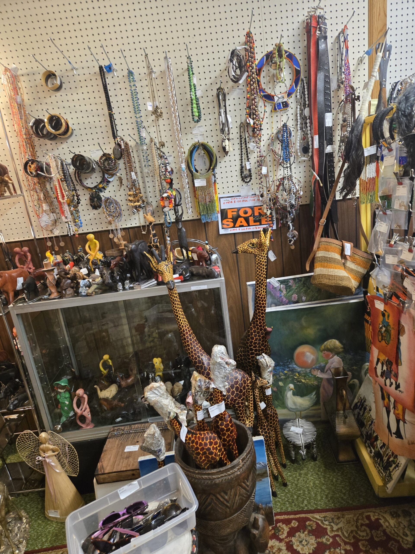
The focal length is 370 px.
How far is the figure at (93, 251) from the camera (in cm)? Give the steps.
Endpoints: (89, 234), (92, 269)
True size ≈ 17.2 cm
Apparent size = sqrt((92 - 89)^2 + (269 - 234)^2) = 35 px
Distance = focal length * true size / apparent size = 370 * 17.2 / 35 = 181.8 cm
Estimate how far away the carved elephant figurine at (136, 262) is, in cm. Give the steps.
Endpoints: (136, 240), (148, 278)
True size ≈ 18.7 cm
Apparent size = sqrt((148 - 136)^2 + (278 - 240)^2) = 40 px
Distance = focal length * true size / apparent size = 370 * 18.7 / 40 = 173.0 cm
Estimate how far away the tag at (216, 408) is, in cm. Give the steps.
Endpoints: (209, 413), (225, 406)
True size ≈ 5.6 cm
Apparent size = sqrt((225 - 209)^2 + (413 - 406)^2) = 17 px
Distance = focal length * true size / apparent size = 370 * 5.6 / 17 = 121.9 cm
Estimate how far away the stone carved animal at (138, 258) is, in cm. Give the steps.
Endpoints: (137, 240), (148, 278)
True size ≈ 18.7 cm
Apparent size = sqrt((148 - 137)^2 + (278 - 240)^2) = 40 px
Distance = focal length * true size / apparent size = 370 * 18.7 / 40 = 173.0 cm
